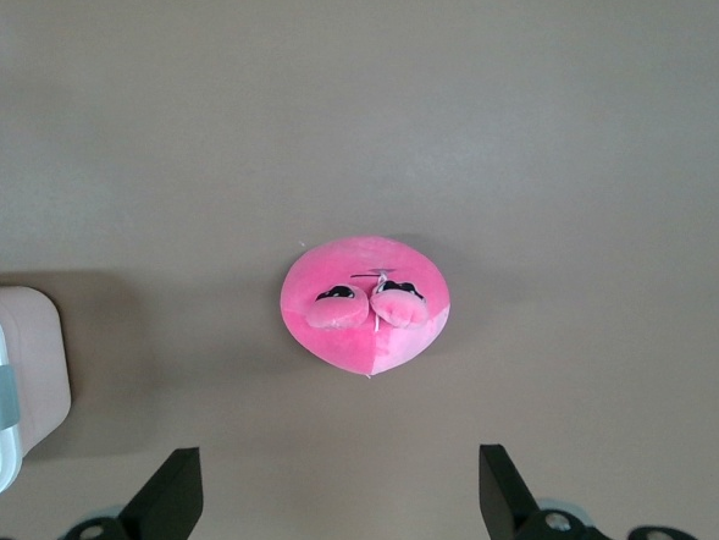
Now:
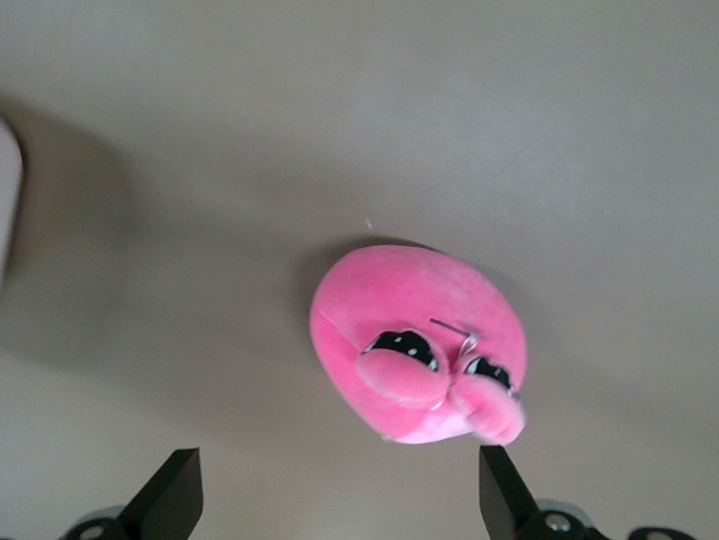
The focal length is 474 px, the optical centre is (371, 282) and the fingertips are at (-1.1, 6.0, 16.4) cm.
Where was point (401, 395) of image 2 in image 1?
[332, 319]
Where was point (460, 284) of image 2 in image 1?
[367, 247]
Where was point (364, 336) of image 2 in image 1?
[309, 304]
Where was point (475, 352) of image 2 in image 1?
[383, 281]
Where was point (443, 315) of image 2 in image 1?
[359, 270]
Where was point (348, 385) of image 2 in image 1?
[320, 346]
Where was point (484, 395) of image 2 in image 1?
[390, 299]
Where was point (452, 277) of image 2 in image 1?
[359, 246]
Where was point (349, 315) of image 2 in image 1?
[299, 299]
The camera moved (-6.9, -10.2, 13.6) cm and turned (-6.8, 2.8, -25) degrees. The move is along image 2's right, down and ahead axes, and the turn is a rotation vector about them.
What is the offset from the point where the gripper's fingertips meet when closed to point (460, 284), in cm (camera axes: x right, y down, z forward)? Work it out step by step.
Same point in image 1: (367, 247)
Lens distortion: small
Without the rotation = (367, 247) rotated by (6.8, -2.8, 25) degrees = (372, 188)
Parallax in y = 188 - 284 = -96 px
Pixels from centre = 188 - 282 = -94 px
Depth = (focal length * move down - pixels from centre * move ahead) / parallax = (474 * (-10.2) - (-94) * 13.6) / (-96) = (-4834.8 - (-1278.4)) / (-96) = -3556.4 / (-96) = 37.0 cm
Right of the camera = (x - centre x) * depth / focal length = (460 - 371) * 37.0 / 474 = 6.9 cm
Down from the camera = (y - centre y) * depth / focal length = (284 - 282) * 37.0 / 474 = 0.2 cm
From the fingertips = (right, down, depth) - fingertips = (6.9, 0.2, 37.0) - (-1.1, 6.0, 16.4) = (8.0, -5.8, 20.6) cm
Would closing now pinch that exact spot? no
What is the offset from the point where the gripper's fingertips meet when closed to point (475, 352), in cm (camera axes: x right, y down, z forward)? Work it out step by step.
Same point in image 1: (383, 281)
Lens distortion: small
Without the rotation = (383, 281) rotated by (6.8, -2.8, 25) degrees = (372, 226)
Parallax in y = 226 - 352 = -126 px
Pixels from centre = 226 - 282 = -56 px
Depth = (focal length * move down - pixels from centre * move ahead) / parallax = (474 * (-10.2) - (-56) * 13.6) / (-126) = (-4834.8 - (-761.6)) / (-126) = -4073.2 / (-126) = 32.3 cm
Right of the camera = (x - centre x) * depth / focal length = (475 - 371) * 32.3 / 474 = 7.1 cm
Down from the camera = (y - centre y) * depth / focal length = (352 - 282) * 32.3 / 474 = 4.8 cm
From the fingertips = (right, down, depth) - fingertips = (7.1, 4.8, 32.3) - (-1.1, 6.0, 16.4) = (8.2, -1.2, 15.9) cm
Would closing now pinch that exact spot? no
